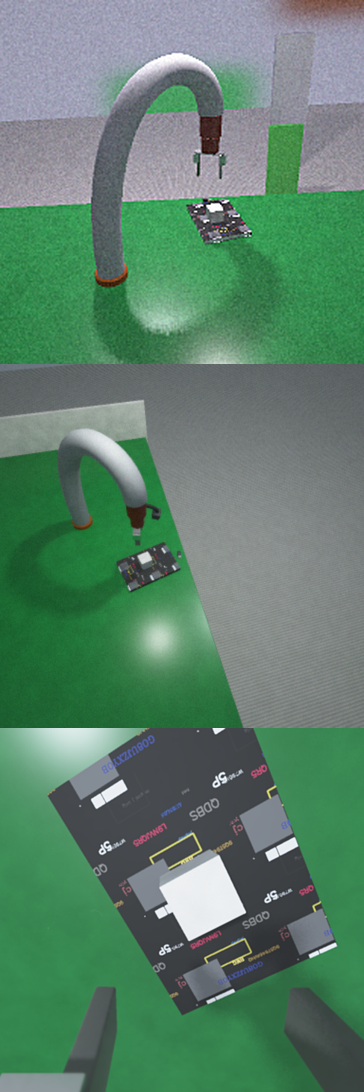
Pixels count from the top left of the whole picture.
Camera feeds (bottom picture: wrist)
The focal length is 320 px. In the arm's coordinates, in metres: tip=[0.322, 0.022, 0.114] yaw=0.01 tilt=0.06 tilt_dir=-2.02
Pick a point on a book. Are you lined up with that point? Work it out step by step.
Book: pixel (184, 818)
Where the gripper would land: (183, 917)
Error right in the image ≈ 0.002 m
Error up in the image ≈ 0.066 m
Image right, in the arm's axes = (cos(yaw), sin(yaw)) = (cos(0.01), sin(0.01)) = (1.000, 0.010)
Image up, in the arm's axes = (-sin(yaw), cos(yaw)) = (-0.010, 1.000)
Move = error right * image right + error up * image up = 0.002 * (1.000, 0.010) + 0.066 * (-0.010, 1.000) = (0.001, 0.066) m
Target = tip + move = (0.322, 0.022) + (0.001, 0.066) = (0.323, 0.088) m
Length of the move = sqrt(0.001^2 + 0.066^2) = 0.066 m
Lined up (within 0.02 m)? 0.066 >= 0.02, so no
